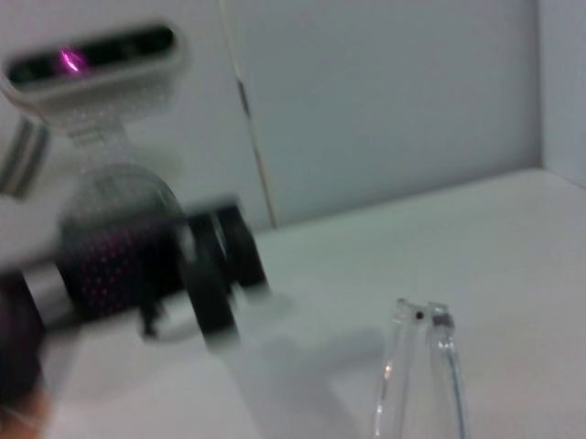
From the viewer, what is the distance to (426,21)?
65.4 cm

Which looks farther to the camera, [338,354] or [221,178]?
[221,178]

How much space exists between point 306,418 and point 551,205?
39.3 centimetres

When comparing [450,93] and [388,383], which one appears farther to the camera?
[450,93]

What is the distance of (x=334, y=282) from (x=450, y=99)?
0.961 feet

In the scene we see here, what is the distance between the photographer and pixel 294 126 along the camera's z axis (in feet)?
2.209

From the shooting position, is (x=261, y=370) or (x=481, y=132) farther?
(x=481, y=132)

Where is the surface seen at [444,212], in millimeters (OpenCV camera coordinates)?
(174, -10, 667)

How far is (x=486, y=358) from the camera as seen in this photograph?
1.386ft

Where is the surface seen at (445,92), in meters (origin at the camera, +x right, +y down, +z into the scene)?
(0.182, -0.160, 0.694)

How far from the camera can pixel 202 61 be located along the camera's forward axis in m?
0.629

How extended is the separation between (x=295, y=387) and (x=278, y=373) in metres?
0.024

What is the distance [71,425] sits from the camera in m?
0.456

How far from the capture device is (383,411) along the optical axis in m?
0.398

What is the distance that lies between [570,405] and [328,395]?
0.555 feet

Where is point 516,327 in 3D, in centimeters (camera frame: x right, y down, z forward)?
(17.5, 8.6, 44.9)

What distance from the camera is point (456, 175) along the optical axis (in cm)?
74.4

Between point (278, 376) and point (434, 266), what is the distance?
0.202m

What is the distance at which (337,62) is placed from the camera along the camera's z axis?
0.652 metres

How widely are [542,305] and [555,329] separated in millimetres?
35

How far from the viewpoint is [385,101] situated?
0.684m
